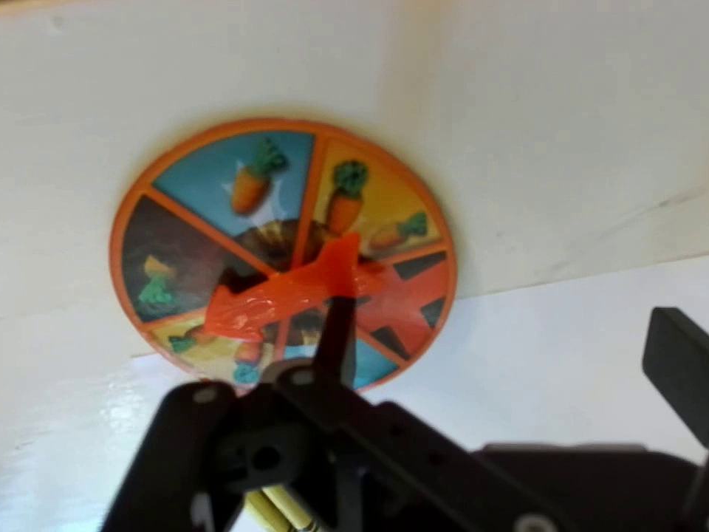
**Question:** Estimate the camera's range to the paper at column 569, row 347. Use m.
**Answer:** Somewhere near 0.182 m.

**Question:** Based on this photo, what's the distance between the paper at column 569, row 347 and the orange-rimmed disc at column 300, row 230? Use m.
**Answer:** I get 0.102 m.

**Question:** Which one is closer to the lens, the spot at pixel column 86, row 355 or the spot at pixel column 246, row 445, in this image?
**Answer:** The closer one is the spot at pixel column 246, row 445.

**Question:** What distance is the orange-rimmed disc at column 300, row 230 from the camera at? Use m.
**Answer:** It's about 0.150 m away.

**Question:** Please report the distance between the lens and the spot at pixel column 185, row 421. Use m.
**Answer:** The spot at pixel column 185, row 421 sits about 0.102 m away.

